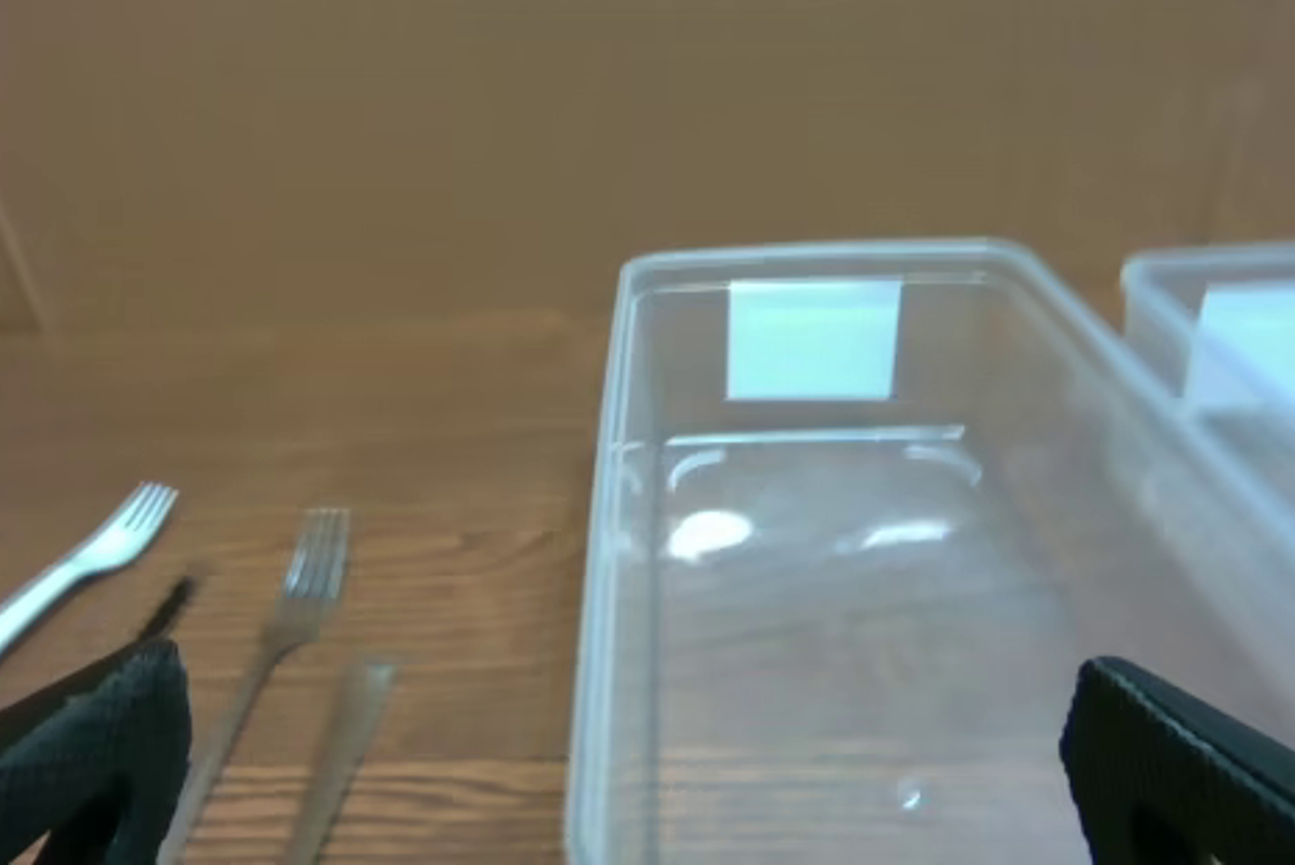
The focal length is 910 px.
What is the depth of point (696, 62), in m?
0.55
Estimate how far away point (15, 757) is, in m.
0.07
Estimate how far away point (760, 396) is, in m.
0.45
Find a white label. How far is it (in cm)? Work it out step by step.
Pixel: (812, 337)
Opposite edges: (729, 339), (896, 339)
Size in pixels = 896 − 729 = 167 px
Physical size ≈ 8.0 cm
Distance = focal length × physical size ÷ size in pixels = 910 × 8.0 ÷ 167 = 43.6 cm
